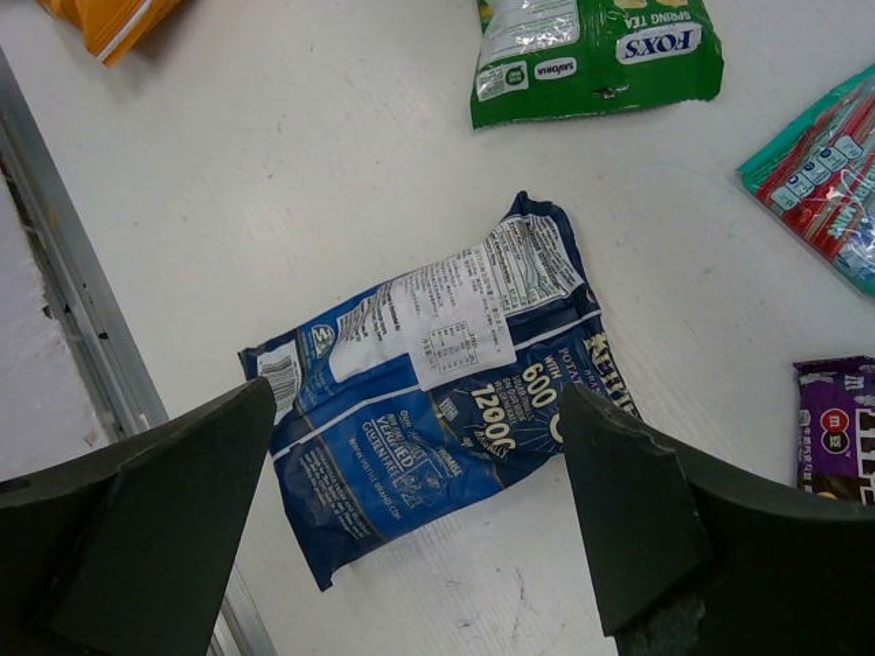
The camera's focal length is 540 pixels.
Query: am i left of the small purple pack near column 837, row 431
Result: yes
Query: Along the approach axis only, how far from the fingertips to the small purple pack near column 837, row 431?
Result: 3.8 centimeters
